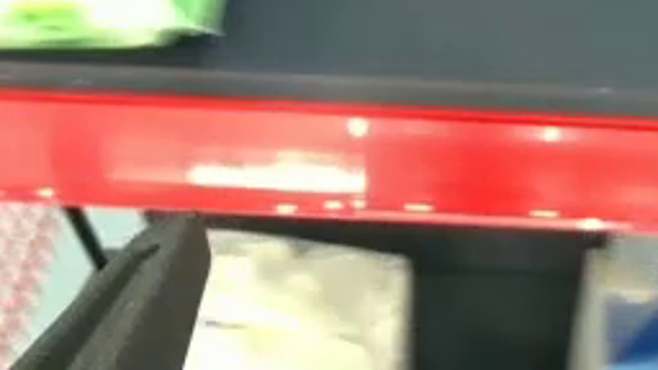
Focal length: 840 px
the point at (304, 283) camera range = 55.6 cm
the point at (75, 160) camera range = 30.6 cm
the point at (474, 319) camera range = 72.8 cm
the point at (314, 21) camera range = 32.3 cm
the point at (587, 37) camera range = 30.8 cm
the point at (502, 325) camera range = 72.0 cm
